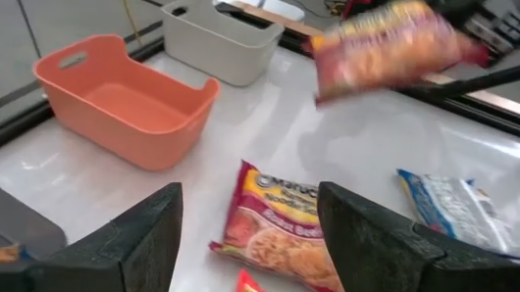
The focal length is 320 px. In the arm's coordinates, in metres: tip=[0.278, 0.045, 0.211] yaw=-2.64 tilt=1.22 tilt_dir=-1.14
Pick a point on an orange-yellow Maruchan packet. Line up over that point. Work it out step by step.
Orange-yellow Maruchan packet: at (273, 233)
Going straight down, the gripper lands: below the image
Gap right in the image: about 0.070 m
Gap up in the image: about 0.107 m
Image right, in the arm's axes = (cos(yaw), sin(yaw)) = (cos(-2.64), sin(-2.64)) = (-0.877, -0.481)
Image up, in the arm's axes = (-sin(yaw), cos(yaw)) = (0.481, -0.877)
Move = gap right * image right + gap up * image up = 0.070 * (-0.877, -0.481) + 0.107 * (0.481, -0.877) = (-0.010, -0.128) m
New position = tip + move = (0.278, 0.045) + (-0.010, -0.128) = (0.268, -0.083) m
Length of the move = sqrt((-0.010)^2 + (-0.128)^2) = 0.128 m
Lined up to begin with (within 0.02 m)? 0.128 >= 0.02, so no
